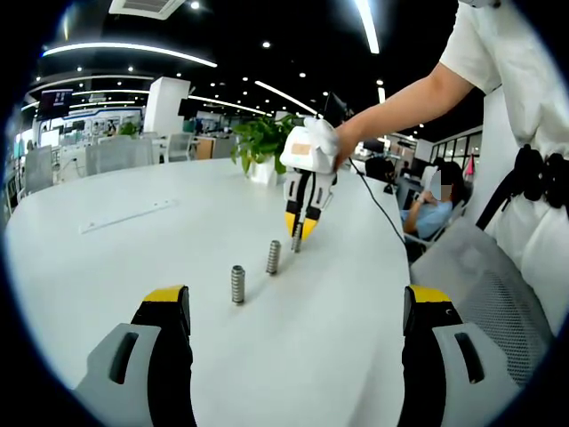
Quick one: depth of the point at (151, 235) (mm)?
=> 289mm.
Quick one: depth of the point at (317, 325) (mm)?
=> 201mm.
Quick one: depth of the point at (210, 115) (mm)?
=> 5541mm.
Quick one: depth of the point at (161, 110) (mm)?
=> 3939mm.
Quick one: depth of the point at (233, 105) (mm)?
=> 5658mm.
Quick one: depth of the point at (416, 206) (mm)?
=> 991mm.
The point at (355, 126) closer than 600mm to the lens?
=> Yep.
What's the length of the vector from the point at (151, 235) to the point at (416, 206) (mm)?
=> 1255mm.
